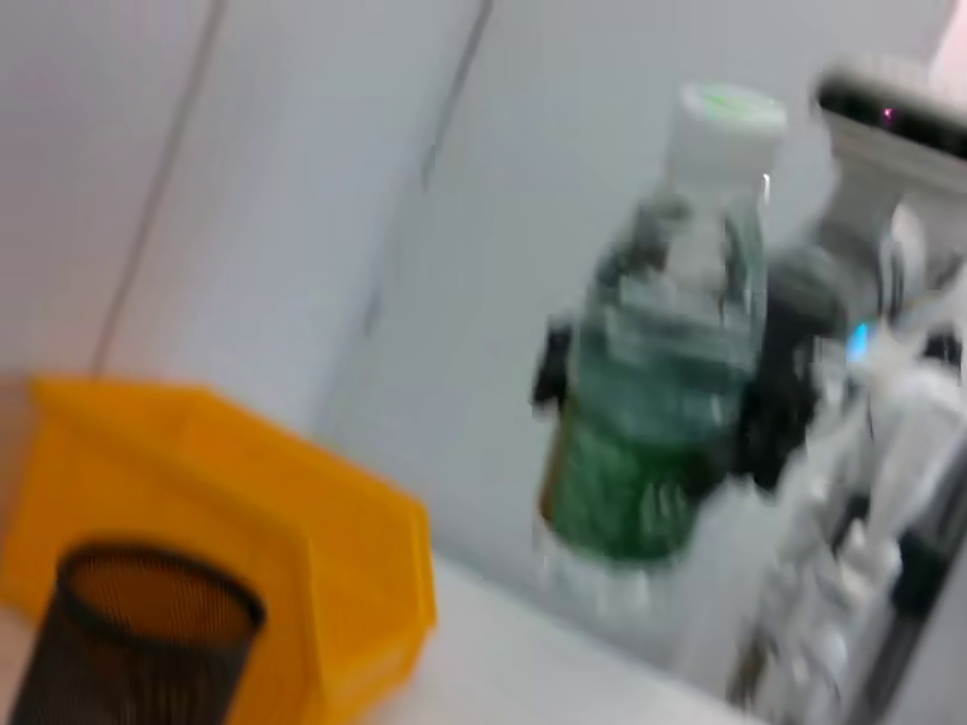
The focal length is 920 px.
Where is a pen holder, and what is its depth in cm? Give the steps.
Location: (136, 635)
Endpoints: (42, 622), (237, 685)
Apparent size = √((237 - 42)² + (685 - 622)²) = 205 px
Real size ≈ 7.4 cm
Distance = focal length × real size / apparent size = 920 × 7.4 / 205 = 33.2 cm
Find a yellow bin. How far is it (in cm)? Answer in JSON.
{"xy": [228, 499], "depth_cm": 44.9}
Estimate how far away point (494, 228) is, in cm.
90.4
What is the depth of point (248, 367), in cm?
74.0
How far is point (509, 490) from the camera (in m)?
0.899
